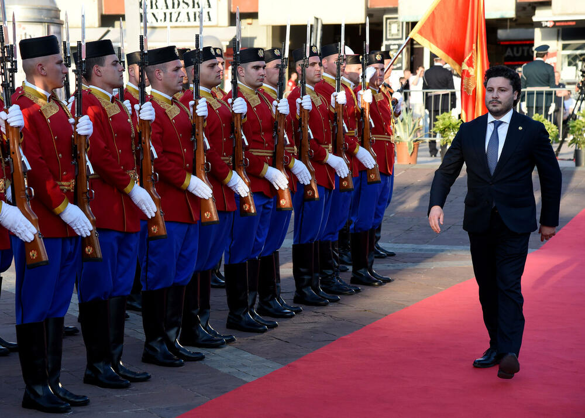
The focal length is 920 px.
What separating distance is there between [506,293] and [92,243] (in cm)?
212

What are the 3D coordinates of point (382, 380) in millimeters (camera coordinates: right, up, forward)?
(458, -875, 4668)

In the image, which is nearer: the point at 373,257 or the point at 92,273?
the point at 92,273

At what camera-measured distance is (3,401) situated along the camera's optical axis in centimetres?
434

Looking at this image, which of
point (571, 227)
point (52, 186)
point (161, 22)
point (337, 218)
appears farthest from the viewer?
point (161, 22)

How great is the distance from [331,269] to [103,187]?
2837 mm

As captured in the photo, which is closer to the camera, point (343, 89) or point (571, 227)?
point (343, 89)

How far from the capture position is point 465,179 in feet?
42.5

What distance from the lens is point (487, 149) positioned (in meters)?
4.87

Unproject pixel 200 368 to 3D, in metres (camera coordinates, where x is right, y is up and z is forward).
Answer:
(-0.49, -0.86, 4.93)

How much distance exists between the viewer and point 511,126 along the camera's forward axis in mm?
4832

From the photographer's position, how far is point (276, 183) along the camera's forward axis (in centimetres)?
590

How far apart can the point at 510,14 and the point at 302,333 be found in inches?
654

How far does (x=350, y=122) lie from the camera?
7.26 m

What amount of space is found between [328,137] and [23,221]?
318 centimetres

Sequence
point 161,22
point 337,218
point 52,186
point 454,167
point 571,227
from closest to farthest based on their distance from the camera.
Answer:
1. point 52,186
2. point 454,167
3. point 337,218
4. point 571,227
5. point 161,22

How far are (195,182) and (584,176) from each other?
30.8ft

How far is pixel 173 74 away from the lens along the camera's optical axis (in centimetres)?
507

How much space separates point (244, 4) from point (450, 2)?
14396 millimetres

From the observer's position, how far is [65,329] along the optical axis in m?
5.72

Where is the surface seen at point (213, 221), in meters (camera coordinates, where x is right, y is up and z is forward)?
(-0.44, -0.07, 5.14)

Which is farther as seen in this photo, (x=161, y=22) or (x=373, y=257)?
(x=161, y=22)

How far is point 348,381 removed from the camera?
4656 mm
